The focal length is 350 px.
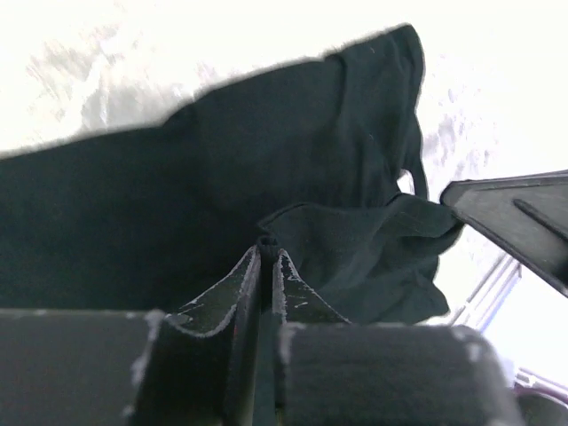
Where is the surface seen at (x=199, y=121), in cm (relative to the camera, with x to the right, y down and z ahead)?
(-4.6, -5.2, 19.2)

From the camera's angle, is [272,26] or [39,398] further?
[272,26]

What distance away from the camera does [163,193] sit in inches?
7.32

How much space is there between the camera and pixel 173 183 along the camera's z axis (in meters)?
0.19

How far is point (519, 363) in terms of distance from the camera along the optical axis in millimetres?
632

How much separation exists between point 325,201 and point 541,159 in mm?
387

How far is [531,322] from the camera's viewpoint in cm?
59.8

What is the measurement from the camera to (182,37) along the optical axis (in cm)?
18.4

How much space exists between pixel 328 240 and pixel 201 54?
12.4 cm

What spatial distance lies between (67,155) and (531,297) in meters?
0.69

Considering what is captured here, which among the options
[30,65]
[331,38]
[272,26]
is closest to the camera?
[30,65]

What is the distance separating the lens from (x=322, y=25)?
0.24 m

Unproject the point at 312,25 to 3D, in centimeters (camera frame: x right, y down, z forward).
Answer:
(2.1, -13.1, 23.7)

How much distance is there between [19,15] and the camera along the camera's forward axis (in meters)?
0.14

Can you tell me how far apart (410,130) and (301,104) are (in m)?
0.12

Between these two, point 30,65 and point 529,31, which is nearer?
point 30,65

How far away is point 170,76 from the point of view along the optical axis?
18.3 centimetres

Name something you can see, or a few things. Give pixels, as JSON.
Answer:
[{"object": "black cloth", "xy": [267, 242]}]
